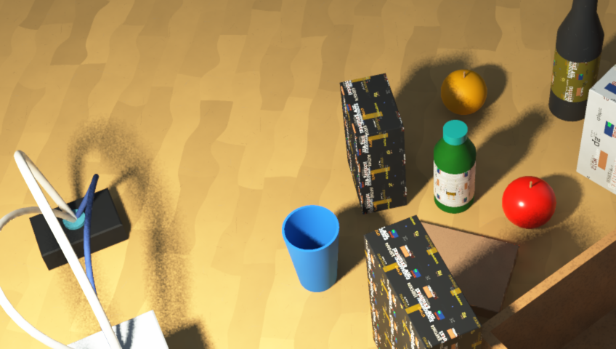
**Is it more than 3 meters from the camera to pixel 134,252?**
No.

**Find the distance between pixel 577,59 and pixel 80,219. Use a full sentence.**
From pixel 577,59 to pixel 80,219 it is 0.68 meters.

**In this picture, how far from the camera is the cup at 309,235? Use a full sentence.**
The depth of the cup at 309,235 is 1.33 meters.

**How much further from the camera does pixel 294,110 appear to be than pixel 192,315? Use a full sentence.**
Relative to the camera, pixel 294,110 is deeper than pixel 192,315 by 0.20 meters.

